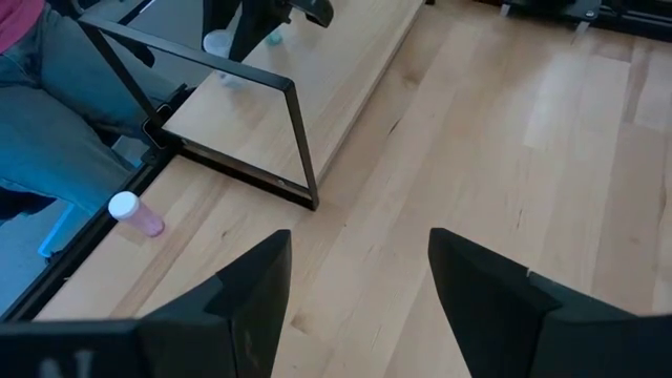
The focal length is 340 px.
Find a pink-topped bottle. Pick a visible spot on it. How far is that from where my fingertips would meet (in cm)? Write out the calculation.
Where the fingertips would meet: pixel (370, 245), depth ≈ 10.9 cm
Pink-topped bottle: pixel (127, 208), depth ≈ 32.3 cm
Forward = object depth − fingertip depth = 32.3 − 10.9 = 21.4 cm
Right of the fingertips ≈ -21.2 cm
Down from the fingertips ≈ 0.2 cm
Total distance = √(forward² + right² + down²) = √(21.4² + (-21.2)² + 0.2²) = 30.1 cm
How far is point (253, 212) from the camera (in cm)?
37.7
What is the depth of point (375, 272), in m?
0.335
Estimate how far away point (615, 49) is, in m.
0.463
